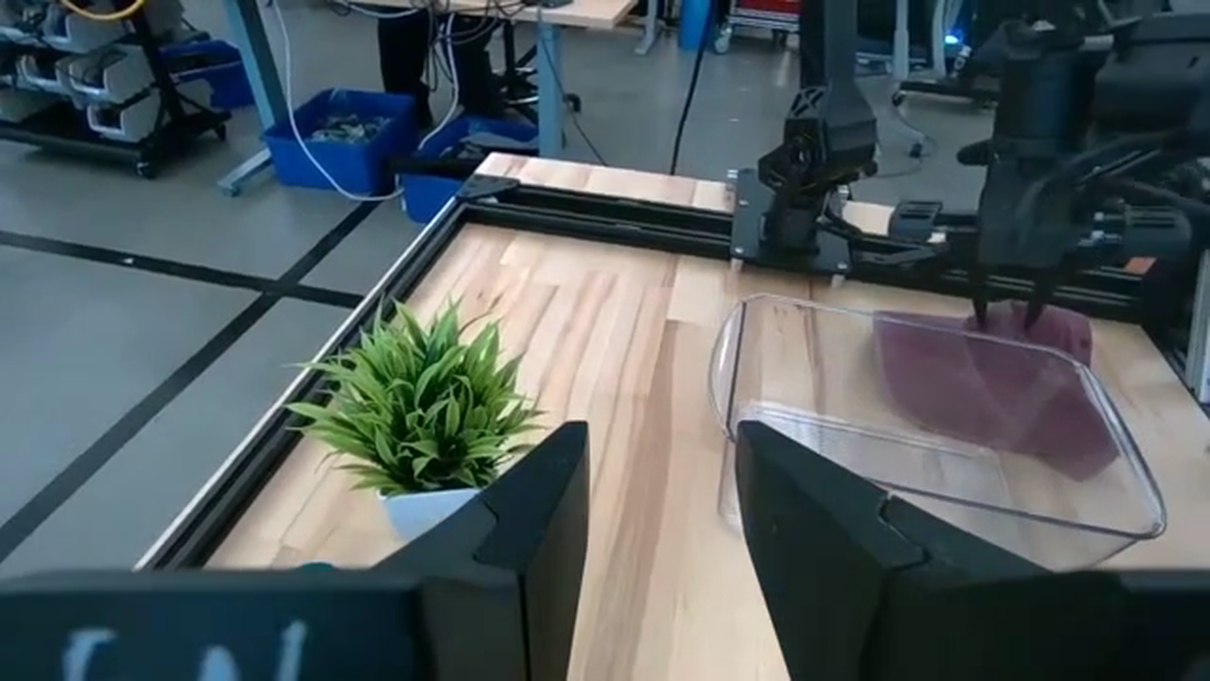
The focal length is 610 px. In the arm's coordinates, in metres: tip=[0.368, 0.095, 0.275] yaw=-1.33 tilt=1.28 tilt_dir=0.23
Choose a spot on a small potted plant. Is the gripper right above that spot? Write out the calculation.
Small potted plant: pixel (426, 415)
Where the gripper would land: below the image
Offset right in the image: about -0.103 m
Offset up in the image: about 0.159 m
Image right, in the arm's axes = (cos(yaw), sin(yaw)) = (cos(-1.33), sin(-1.33)) = (0.238, -0.971)
Image up, in the arm's axes = (-sin(yaw), cos(yaw)) = (0.971, 0.238)
Move = offset right * image right + offset up * image up = -0.103 * (0.238, -0.971) + 0.159 * (0.971, 0.238) = (0.130, 0.138) m
Goal = tip + move = (0.368, 0.095) + (0.130, 0.138) = (0.498, 0.233) m
Length of the move = sqrt(0.130^2 + 0.138^2) = 0.190 m
Lined up (within 0.02 m)? 0.190 >= 0.02, so no
